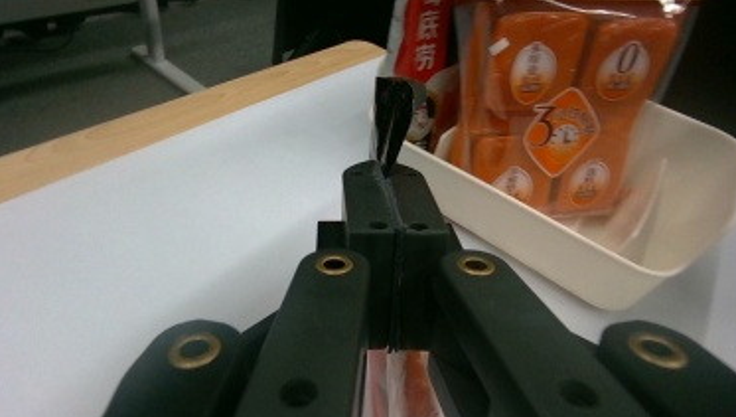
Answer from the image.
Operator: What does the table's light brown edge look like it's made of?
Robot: Wood or a wood-look laminate
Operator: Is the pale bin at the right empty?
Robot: No, it has packaged items in it.
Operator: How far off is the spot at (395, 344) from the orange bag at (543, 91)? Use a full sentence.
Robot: The spot at (395, 344) lies at a distance from the orange bag at (543, 91) of about 242mm.
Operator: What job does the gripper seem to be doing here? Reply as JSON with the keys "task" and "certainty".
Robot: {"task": "holding a packaged item, perhaps to move it into or out of a bin", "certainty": "low"}
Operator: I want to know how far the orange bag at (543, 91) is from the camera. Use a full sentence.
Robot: The orange bag at (543, 91) sits 282mm from the camera.
